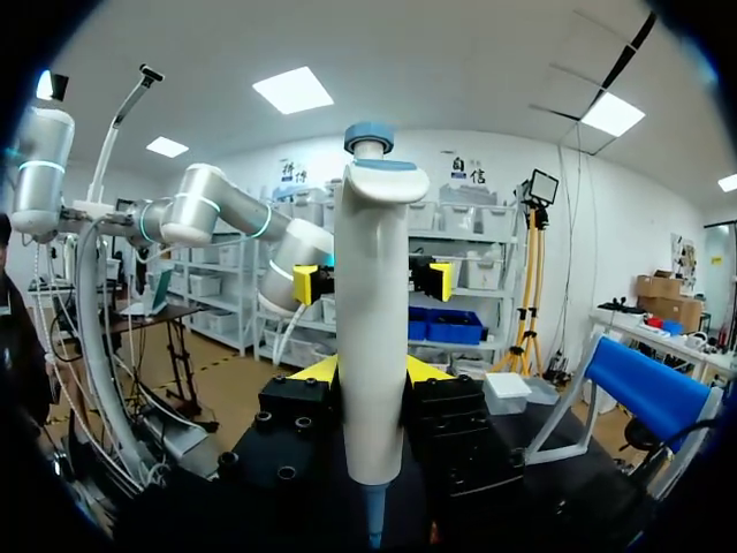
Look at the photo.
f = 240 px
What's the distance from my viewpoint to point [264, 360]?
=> approx. 226.9 centimeters
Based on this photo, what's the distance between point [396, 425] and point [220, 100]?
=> approx. 283.6 centimeters
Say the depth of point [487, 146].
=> approx. 215.7 centimeters
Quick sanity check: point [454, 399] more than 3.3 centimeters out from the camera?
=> yes
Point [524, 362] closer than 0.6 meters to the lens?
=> no
